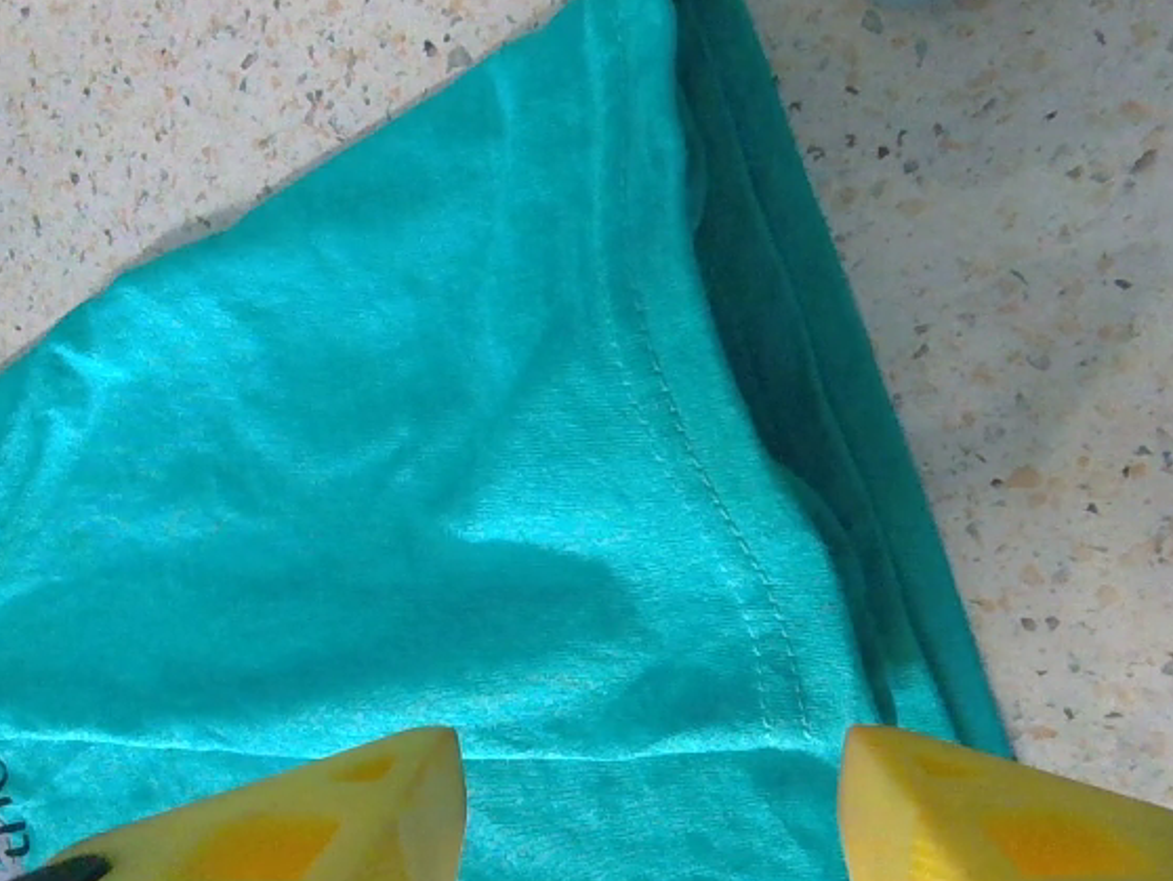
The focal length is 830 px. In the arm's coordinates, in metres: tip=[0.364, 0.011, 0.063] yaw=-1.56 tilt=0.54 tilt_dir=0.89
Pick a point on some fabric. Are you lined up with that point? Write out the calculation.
Fabric: at (501, 442)
Spot straight below the gripper: (747, 663)
Offset right in the image: about -0.046 m
Offset up in the image: about 0.031 m
Image right, in the arm's axes = (cos(yaw), sin(yaw)) = (cos(-1.56), sin(-1.56)) = (0.011, -1.000)
Image up, in the arm's axes = (-sin(yaw), cos(yaw)) = (1.000, 0.011)
Move = offset right * image right + offset up * image up = -0.046 * (0.011, -1.000) + 0.031 * (1.000, 0.011) = (0.030, 0.046) m
New position = tip + move = (0.364, 0.011) + (0.030, 0.046) = (0.394, 0.057) m
Length of the move = sqrt(0.030^2 + 0.046^2) = 0.055 m
Lined up (within 0.02 m)? 0.055 >= 0.02, so no
